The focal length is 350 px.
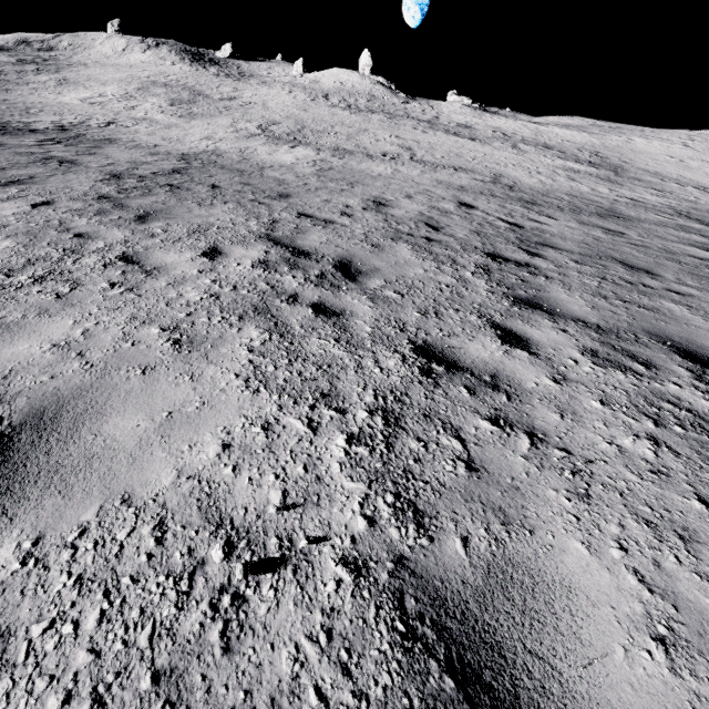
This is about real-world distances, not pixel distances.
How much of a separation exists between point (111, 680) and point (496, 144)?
106 ft

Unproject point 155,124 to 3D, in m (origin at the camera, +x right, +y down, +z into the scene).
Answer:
(-13.01, -15.04, 23.19)

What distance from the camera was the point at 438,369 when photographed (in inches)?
120

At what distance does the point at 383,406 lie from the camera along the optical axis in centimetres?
256

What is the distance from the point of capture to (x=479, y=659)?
53.7 inches

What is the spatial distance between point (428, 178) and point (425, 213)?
275 inches

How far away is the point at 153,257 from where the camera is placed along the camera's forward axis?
4.73 m

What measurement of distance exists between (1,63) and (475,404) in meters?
62.4

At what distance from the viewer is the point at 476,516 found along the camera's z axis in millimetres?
1867

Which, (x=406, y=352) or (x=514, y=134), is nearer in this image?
(x=406, y=352)

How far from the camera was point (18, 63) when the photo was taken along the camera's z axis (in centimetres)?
4031

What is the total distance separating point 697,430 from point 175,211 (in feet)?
26.9

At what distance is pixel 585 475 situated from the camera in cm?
217

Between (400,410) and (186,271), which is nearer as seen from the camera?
(400,410)

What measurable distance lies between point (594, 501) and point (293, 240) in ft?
17.7

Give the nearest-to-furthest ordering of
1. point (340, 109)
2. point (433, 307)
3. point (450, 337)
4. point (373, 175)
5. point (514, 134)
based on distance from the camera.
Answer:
point (450, 337) → point (433, 307) → point (373, 175) → point (514, 134) → point (340, 109)

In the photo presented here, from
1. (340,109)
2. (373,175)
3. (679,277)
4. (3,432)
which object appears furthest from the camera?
(340,109)

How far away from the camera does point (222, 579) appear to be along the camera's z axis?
153cm

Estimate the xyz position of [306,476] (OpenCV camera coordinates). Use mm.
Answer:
(-271, 689, 1994)

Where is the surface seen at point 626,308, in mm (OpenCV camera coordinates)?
(3674, -621, 4789)

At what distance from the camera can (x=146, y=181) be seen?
30.6 feet

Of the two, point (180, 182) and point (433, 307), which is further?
point (180, 182)

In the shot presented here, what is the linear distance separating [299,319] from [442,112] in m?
49.6
